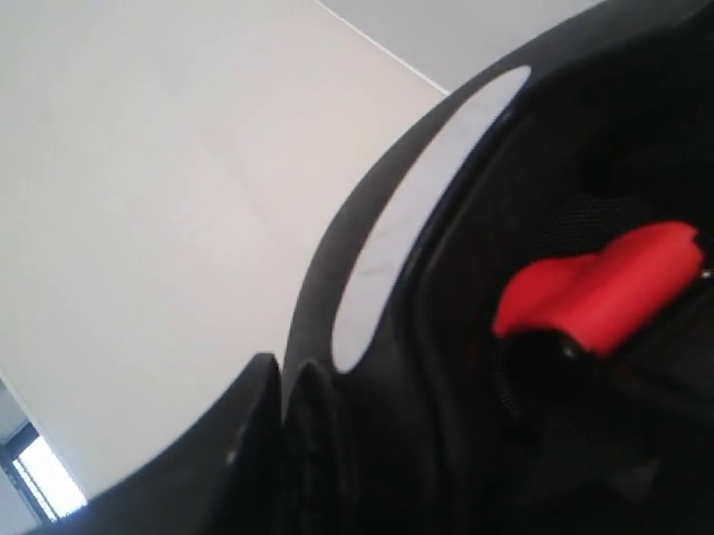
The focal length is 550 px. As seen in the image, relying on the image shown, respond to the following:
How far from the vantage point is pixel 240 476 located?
3.03 inches

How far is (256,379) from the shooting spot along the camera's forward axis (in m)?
0.101

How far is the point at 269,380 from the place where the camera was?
0.105 metres

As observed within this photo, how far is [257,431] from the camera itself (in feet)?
0.292

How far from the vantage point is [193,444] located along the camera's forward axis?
80 mm

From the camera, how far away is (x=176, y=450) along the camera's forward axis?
79mm

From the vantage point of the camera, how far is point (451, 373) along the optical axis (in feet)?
0.294
